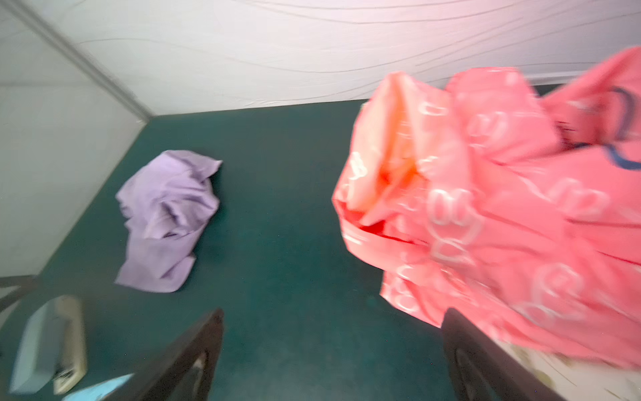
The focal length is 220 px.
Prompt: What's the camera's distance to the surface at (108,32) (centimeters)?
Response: 52.5 cm from the camera.

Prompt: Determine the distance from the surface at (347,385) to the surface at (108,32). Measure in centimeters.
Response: Looks like 82.3 cm.

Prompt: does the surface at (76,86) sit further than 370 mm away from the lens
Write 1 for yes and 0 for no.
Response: 1

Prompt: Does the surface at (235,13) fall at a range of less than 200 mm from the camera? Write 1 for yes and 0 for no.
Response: 0

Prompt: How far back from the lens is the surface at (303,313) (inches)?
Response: The camera is 12.8 in from the surface at (303,313).

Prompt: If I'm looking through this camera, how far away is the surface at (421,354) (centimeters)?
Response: The surface at (421,354) sits about 26.9 cm away.

